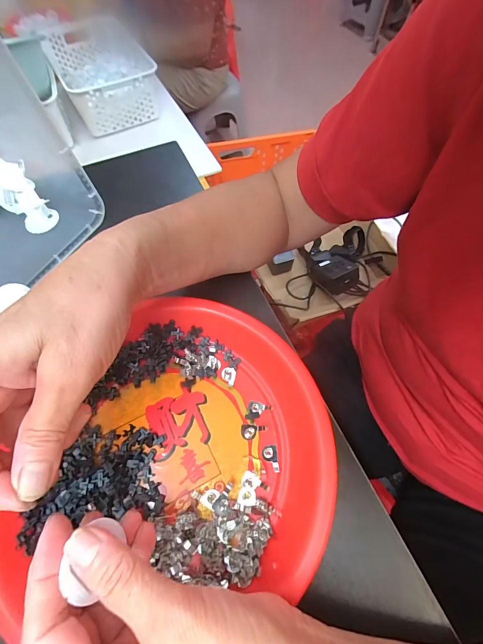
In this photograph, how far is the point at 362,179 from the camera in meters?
0.234

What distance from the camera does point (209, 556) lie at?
0.201m

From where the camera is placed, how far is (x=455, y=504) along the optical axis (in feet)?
1.099

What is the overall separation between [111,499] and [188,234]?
0.611 feet

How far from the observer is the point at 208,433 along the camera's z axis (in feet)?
0.781

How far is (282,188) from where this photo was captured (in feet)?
0.998

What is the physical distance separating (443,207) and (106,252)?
20.7cm

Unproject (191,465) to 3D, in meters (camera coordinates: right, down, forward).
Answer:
(-0.036, 0.103, 0.229)

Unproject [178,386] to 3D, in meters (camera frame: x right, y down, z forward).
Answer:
(-0.050, 0.051, 0.254)

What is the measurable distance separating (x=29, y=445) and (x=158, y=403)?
108 mm

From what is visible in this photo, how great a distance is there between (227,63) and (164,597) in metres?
1.630

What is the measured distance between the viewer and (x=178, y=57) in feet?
4.460

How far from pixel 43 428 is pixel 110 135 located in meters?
0.861

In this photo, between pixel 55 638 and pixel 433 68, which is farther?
pixel 433 68

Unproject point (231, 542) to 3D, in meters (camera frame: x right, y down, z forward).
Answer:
(-0.007, 0.142, 0.205)

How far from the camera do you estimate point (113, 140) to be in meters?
0.805

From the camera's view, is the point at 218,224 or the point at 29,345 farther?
the point at 218,224

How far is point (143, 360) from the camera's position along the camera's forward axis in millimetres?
264

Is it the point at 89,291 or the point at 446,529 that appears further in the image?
the point at 446,529

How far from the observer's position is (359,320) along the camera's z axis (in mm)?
436

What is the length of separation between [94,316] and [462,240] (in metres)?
0.228

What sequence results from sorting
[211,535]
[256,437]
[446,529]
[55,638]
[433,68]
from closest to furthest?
[55,638] → [433,68] → [211,535] → [256,437] → [446,529]

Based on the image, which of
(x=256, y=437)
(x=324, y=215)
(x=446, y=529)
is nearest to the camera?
(x=256, y=437)
